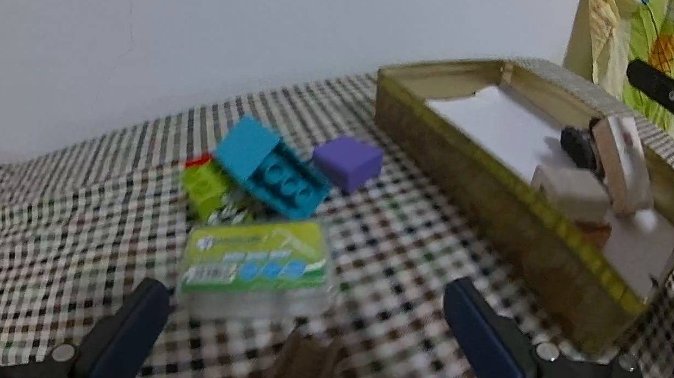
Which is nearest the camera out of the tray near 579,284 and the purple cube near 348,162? The tray
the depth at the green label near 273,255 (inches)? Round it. About 6 inches
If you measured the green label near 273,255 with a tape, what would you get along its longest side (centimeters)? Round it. About 7 centimeters
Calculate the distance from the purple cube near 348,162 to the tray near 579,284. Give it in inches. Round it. About 7 inches
